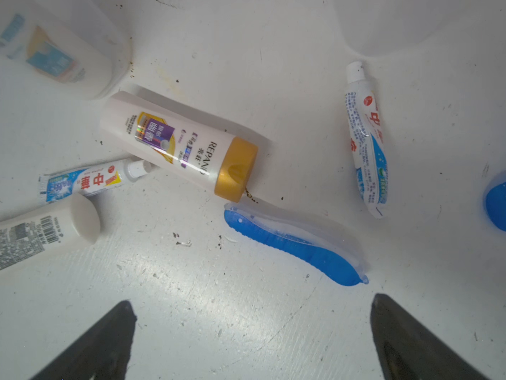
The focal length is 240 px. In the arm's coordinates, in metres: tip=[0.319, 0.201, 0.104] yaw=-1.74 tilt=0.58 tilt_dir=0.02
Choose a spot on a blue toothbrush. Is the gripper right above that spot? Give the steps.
Blue toothbrush: pixel (292, 244)
Going straight down, the gripper lands at: (253, 259)
Gap right in the picture: about 0.028 m
Gap up in the picture: about 0.014 m
Picture right, in the arm's axes = (cos(yaw), sin(yaw)) = (cos(-1.74), sin(-1.74)) = (-0.168, -0.986)
Picture up, in the arm's axes = (-sin(yaw), cos(yaw)) = (0.986, -0.168)
Move = gap right * picture right + gap up * picture up = 0.028 * (-0.168, -0.986) + 0.014 * (0.986, -0.168) = (0.009, -0.030) m
Goal = tip + move = (0.319, 0.201) + (0.009, -0.030) = (0.328, 0.171) m
Distance to move = sqrt(0.009^2 + (-0.030)^2) = 0.031 m
Lined up (within 0.02 m)? 0.031 >= 0.02, so no
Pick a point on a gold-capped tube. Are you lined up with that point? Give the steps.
Gold-capped tube: pixel (173, 148)
Going straight down, the gripper lands at: (253, 259)
Gap right in the picture: about -0.055 m
Gap up in the picture: about 0.075 m
Picture right, in the arm's axes = (cos(yaw), sin(yaw)) = (cos(-1.74), sin(-1.74)) = (-0.168, -0.986)
Picture up, in the arm's axes = (-sin(yaw), cos(yaw)) = (0.986, -0.168)
Move = gap right * picture right + gap up * picture up = -0.055 * (-0.168, -0.986) + 0.075 * (0.986, -0.168) = (0.083, 0.042) m
Goal = tip + move = (0.319, 0.201) + (0.083, 0.042) = (0.402, 0.243) m
Distance to move = sqrt(0.083^2 + 0.042^2) = 0.093 m
Lined up (within 0.02 m)? 0.093 >= 0.02, so no
